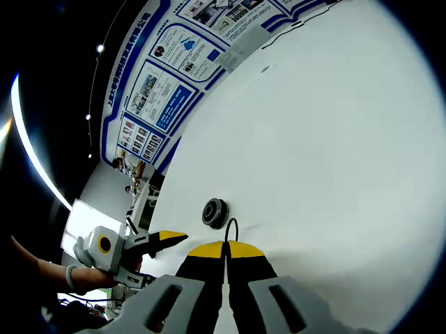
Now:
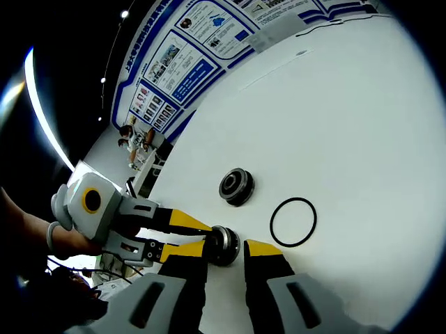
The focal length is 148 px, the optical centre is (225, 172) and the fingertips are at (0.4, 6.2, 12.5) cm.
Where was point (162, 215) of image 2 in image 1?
[154, 237]
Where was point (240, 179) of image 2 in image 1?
[216, 207]
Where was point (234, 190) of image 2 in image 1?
[212, 216]
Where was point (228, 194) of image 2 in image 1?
[209, 221]
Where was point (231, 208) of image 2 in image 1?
[214, 231]
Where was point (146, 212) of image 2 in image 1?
[143, 240]
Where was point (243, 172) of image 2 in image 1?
[217, 201]
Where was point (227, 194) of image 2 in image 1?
[208, 221]
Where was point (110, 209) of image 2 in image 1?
[118, 248]
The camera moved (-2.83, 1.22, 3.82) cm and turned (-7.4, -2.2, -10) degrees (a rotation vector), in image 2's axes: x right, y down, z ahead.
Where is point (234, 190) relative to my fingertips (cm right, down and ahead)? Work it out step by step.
In image 1: (212, 216)
Lens distortion: small
With the camera's turn undone = (212, 216) rotated by (7.4, 2.2, 10) degrees = (212, 194)
Parallax in x = 212 - 234 = -22 px
Pixels from centre = 212 - 225 = -13 px
Depth = (focal length * move right - pixels from centre * move ahead) / parallax = (148 * (-2.83) - (-13) * 3.82) / (-22) = (-418.84 - (-49.66)) / (-22) = -369.18 / (-22) = 16.8 cm
Right of the camera = (x - centre x) * depth / focal length = (234 - 225) * 16.8 / 148 = 1.0 cm
Down from the camera = (y - centre y) * depth / focal length = (190 - 172) * 16.8 / 148 = 2.0 cm
From the fingertips = (right, down, depth) - fingertips = (1.0, 2.0, 16.8) - (0.4, 6.2, 12.5) = (0.6, -4.2, 4.3) cm
If I closed now, would that point be between the fingertips? no
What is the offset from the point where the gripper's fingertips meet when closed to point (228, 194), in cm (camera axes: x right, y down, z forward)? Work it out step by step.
In image 1: (209, 221)
Lens distortion: too large to triangulate
Estimated depth: about 16.4 cm
Right of the camera = (x - centre x) * depth / focal length = (228 - 225) * 16.4 / 148 = 0.3 cm
Down from the camera = (y - centre y) * depth / focal length = (194 - 172) * 16.4 / 148 = 2.4 cm
From the fingertips = (right, down, depth) - fingertips = (0.3, 2.4, 16.4) - (0.4, 6.2, 12.5) = (-0.1, -3.8, 3.9) cm
If I closed now, would that point be between the fingertips? no
